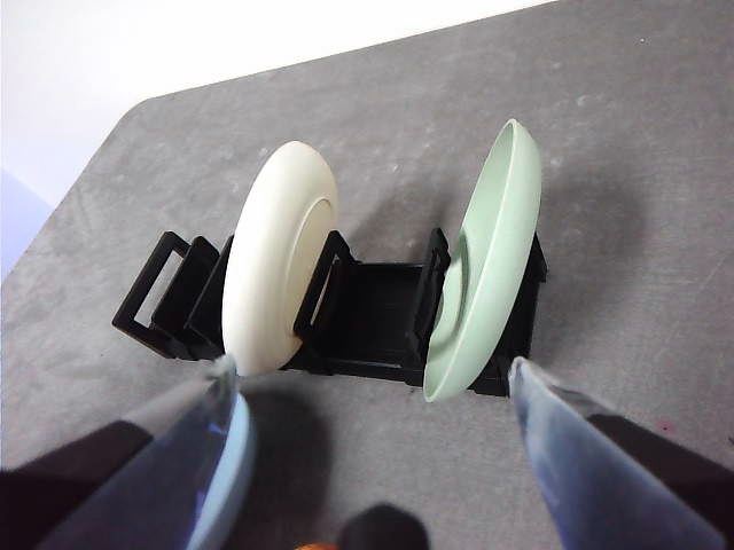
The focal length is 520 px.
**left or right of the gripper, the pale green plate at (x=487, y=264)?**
right

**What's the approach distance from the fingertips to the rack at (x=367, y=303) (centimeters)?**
33.8 cm

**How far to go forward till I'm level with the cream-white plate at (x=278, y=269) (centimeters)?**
21.9 cm

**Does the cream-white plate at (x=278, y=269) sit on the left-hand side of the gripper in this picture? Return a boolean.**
true

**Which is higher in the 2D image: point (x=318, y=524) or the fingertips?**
the fingertips

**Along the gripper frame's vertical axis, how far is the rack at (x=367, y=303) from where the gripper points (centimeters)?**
down 13.4 cm

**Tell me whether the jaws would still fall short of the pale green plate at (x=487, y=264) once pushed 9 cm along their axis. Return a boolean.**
true

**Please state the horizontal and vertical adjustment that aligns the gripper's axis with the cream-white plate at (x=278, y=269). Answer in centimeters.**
left 6.7 cm, down 5.5 cm

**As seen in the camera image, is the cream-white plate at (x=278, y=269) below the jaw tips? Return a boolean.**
false

